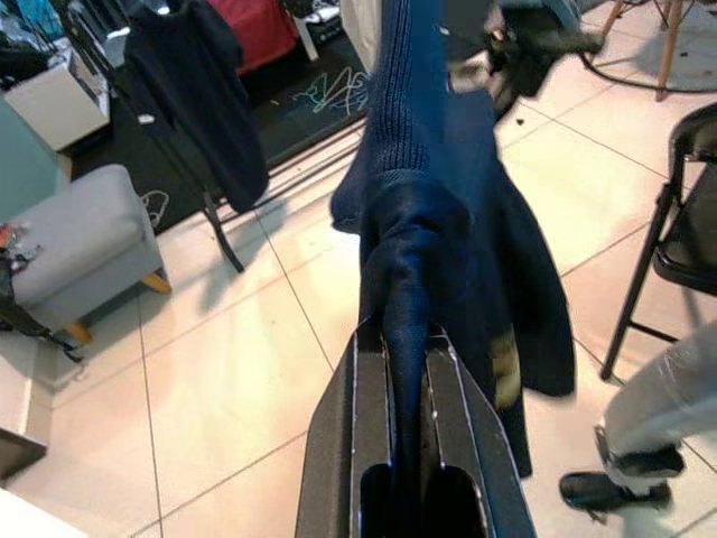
what is distance of the point at (214,474) to the camera
I need it in centimetres. A rough figure will do.
Answer: About 104 centimetres.
What distance separates the point at (239,453) from the camera, in centimetres? A rough figure will do.
Answer: It's roughly 106 centimetres from the lens.
From where this photo was taken, how far away is the point at (139,238), in centimetres? A rough figure will do.
Answer: Depth: 135 centimetres.
What's the length of the vector from the point at (301,277) to the point at (322,432), in centimetres? A rough figure will do.
Answer: 135 centimetres
Tell me whether the point at (322,432) is closer to the camera than the point at (236,283). (Y/N)
Answer: Y
